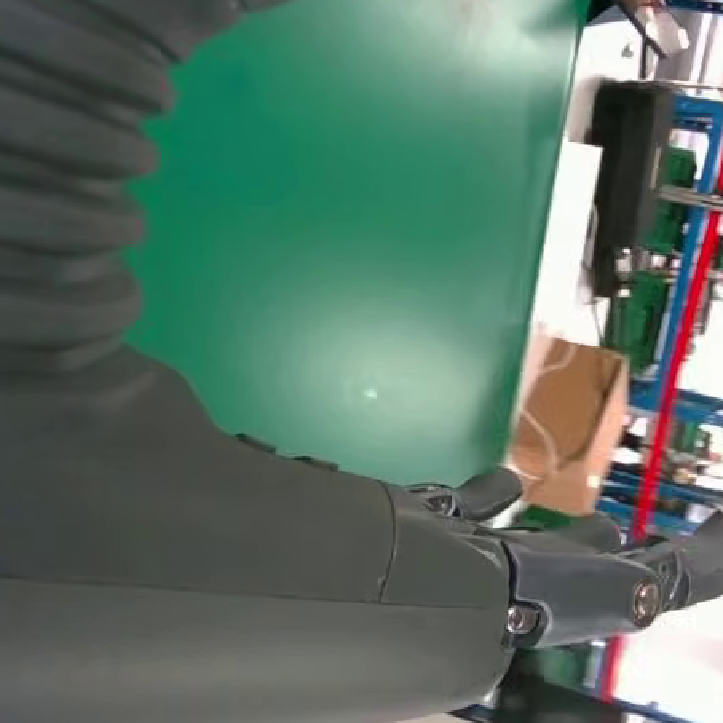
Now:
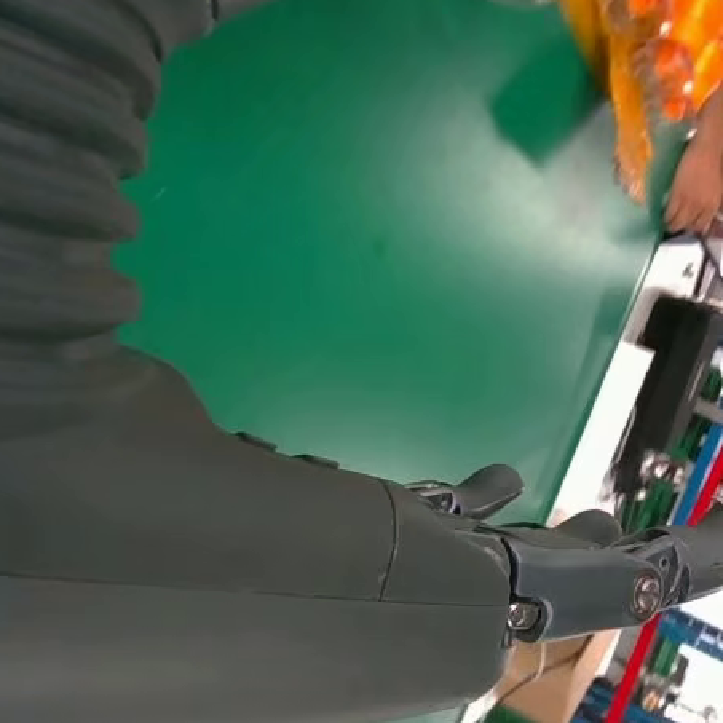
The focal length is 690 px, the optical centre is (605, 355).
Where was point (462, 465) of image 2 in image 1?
[418, 300]
